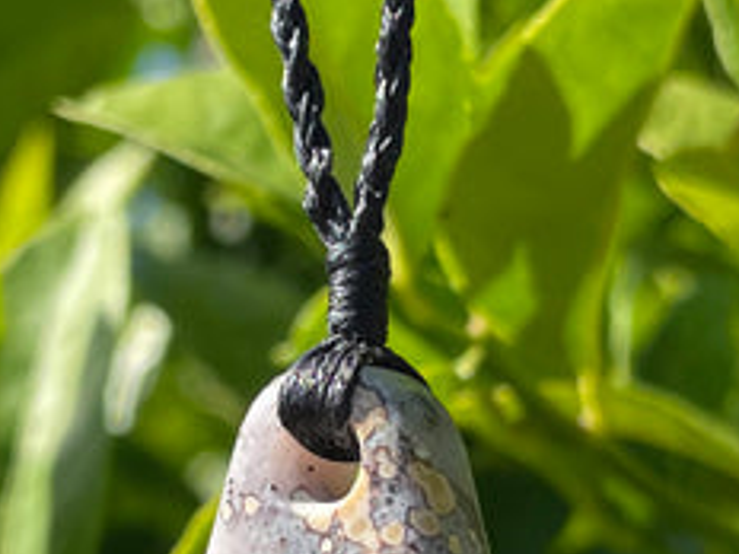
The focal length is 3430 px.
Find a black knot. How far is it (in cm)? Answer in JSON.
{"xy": [332, 396], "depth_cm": 18.0}
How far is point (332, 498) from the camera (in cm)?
18.3
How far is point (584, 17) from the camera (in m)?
0.189
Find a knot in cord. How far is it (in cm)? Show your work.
Location: (342, 348)
Opposite edges: (316, 453), (371, 234)
Apparent span = √((371 − 316)² + (453 − 234)²) = 226 px
Physical span ≈ 1.2 cm
Depth = focal length × physical span ÷ apparent span = 3430 × 1.2 ÷ 226 = 18.2 cm
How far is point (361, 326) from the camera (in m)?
0.181
